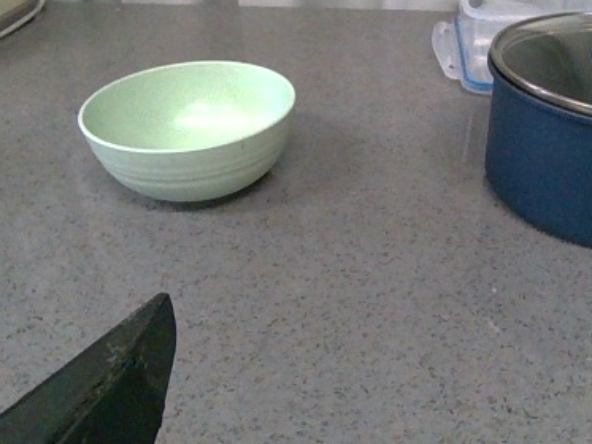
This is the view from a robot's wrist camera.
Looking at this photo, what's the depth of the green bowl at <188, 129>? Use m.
Approximately 0.461m.
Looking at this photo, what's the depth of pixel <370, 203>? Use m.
Approximately 0.402m.
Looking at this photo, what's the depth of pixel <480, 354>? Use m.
Approximately 0.294m.
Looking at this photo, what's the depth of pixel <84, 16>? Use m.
Approximately 0.764m.
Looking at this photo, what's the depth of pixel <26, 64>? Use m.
Approximately 0.639m.
